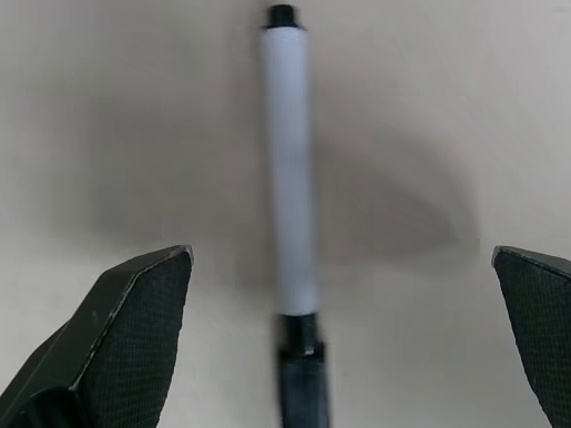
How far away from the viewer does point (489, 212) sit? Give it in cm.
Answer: roughly 10.4 centimeters
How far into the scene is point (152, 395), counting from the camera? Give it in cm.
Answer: roughly 7.4 centimeters
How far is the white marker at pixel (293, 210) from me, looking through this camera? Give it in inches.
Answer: roughly 4.0 inches
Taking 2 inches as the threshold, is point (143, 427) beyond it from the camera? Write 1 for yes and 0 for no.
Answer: 1
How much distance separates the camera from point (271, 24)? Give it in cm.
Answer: roughly 9.7 centimeters
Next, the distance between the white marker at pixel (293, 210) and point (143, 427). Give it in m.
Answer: roughly 0.053 meters
